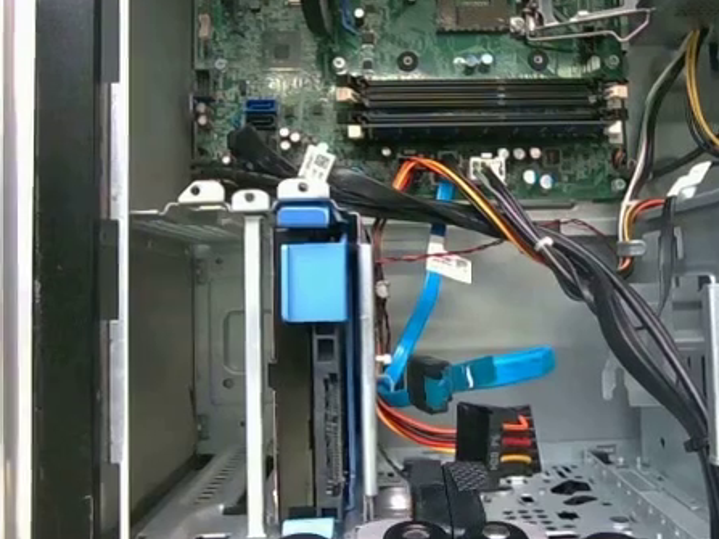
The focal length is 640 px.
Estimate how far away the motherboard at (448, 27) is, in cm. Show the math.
Real size ≈ 24.1 cm
Endpoints: (195, 27), (629, 27)
Size in the image = 629 - 195 = 434 px
Depth = focal length * real size / size in the image = 640 * 24.1 / 434 = 35.5 cm
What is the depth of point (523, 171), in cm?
35.8
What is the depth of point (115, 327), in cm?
20.0
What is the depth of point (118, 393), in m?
0.198
